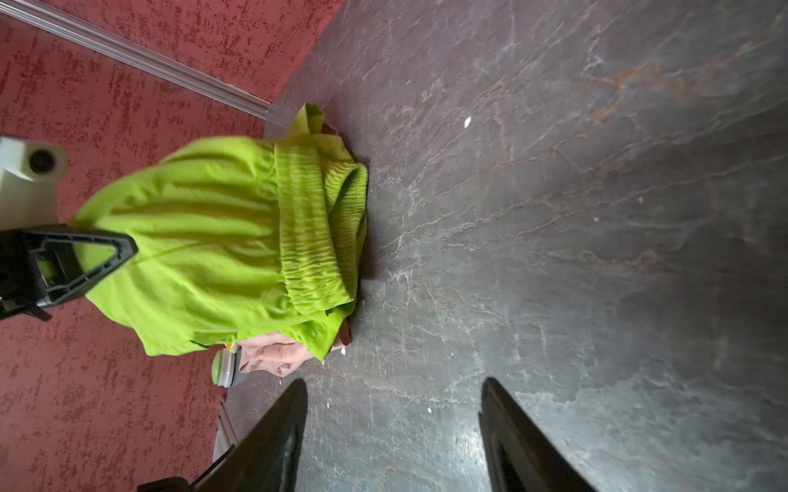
Straight-line range from the fingertips to the green cloth at pixel (244, 217): 22 centimetres.
